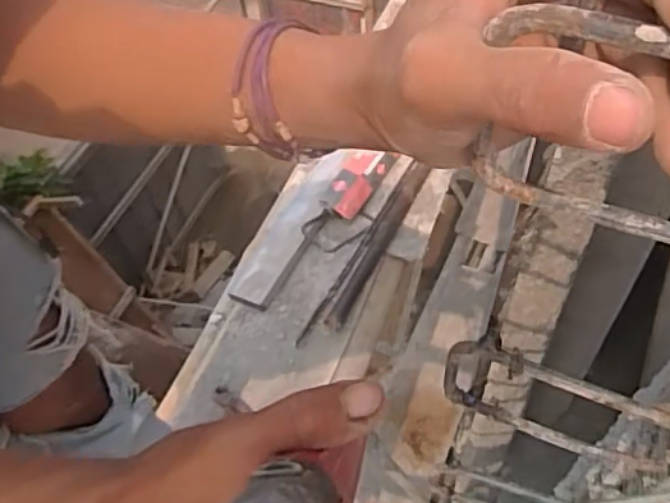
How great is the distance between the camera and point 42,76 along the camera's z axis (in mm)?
313

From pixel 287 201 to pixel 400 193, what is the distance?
25.0 centimetres

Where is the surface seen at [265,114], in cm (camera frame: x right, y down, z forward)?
(-2.4, -5.1, 26.9)

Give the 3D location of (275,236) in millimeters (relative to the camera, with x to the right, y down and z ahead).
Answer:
(-108, -33, 1457)

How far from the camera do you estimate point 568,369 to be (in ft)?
3.880

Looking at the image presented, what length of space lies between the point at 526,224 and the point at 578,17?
11.5cm

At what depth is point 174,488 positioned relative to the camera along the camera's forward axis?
0.264 m

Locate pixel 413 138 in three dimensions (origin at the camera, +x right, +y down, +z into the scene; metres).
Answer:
(0.024, -0.034, 0.209)

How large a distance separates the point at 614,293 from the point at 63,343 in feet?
2.871

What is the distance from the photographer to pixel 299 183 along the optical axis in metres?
1.579

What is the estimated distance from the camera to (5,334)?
0.674 m

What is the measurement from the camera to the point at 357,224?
4.777ft

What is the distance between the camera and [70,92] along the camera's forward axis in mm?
310

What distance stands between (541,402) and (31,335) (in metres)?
0.889

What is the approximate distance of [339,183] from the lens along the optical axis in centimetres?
146.1

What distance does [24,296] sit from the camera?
0.675 meters
